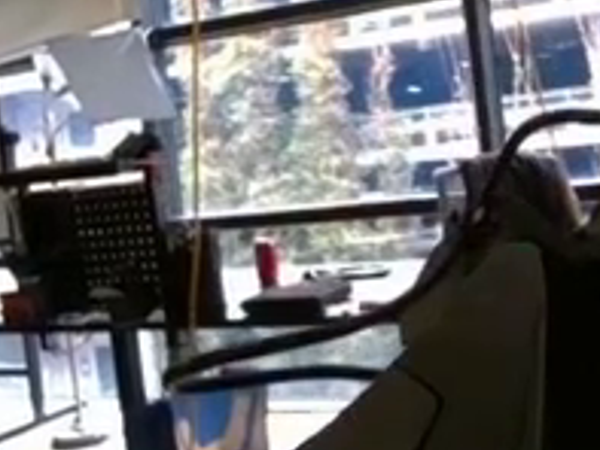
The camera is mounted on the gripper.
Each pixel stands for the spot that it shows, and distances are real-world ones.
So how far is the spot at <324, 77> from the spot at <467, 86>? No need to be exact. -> About 2 feet apart.
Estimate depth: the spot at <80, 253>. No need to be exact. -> Its depth is about 9 feet.
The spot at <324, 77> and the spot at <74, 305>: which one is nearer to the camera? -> Should be the spot at <74, 305>.
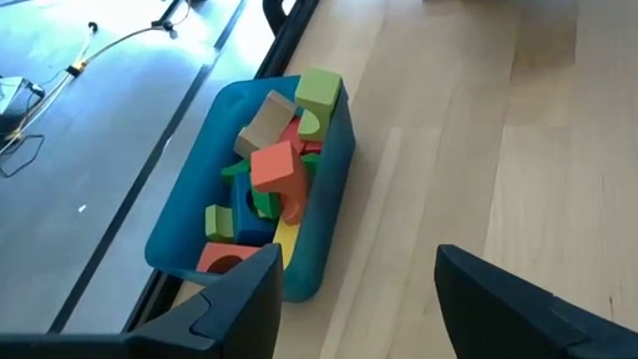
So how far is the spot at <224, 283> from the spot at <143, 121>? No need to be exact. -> About 8 feet apart.
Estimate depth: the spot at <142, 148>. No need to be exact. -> Its depth is about 7 feet.
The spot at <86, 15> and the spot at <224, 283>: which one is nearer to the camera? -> Should be the spot at <224, 283>.
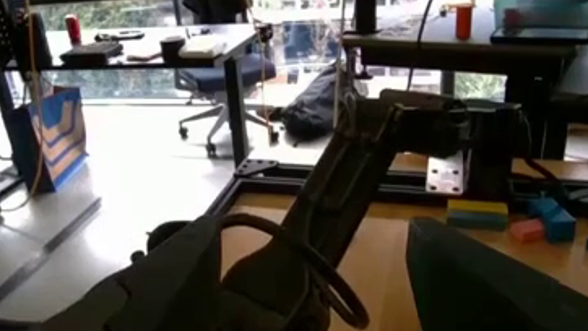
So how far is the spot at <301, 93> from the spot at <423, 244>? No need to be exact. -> About 11 feet apart.
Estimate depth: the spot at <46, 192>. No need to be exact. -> Its depth is about 9 feet.
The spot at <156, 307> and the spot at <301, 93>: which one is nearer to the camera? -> Should be the spot at <156, 307>.
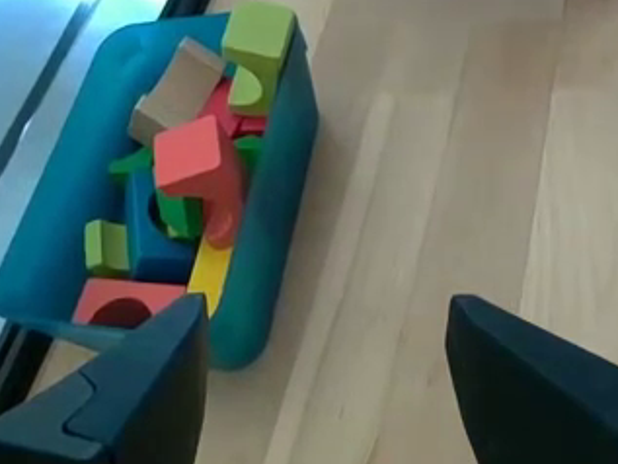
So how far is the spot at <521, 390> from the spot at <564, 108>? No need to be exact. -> About 1 foot apart.
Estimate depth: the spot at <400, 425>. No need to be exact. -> Its depth is about 1 foot.
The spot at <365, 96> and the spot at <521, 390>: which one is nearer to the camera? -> Should be the spot at <521, 390>.
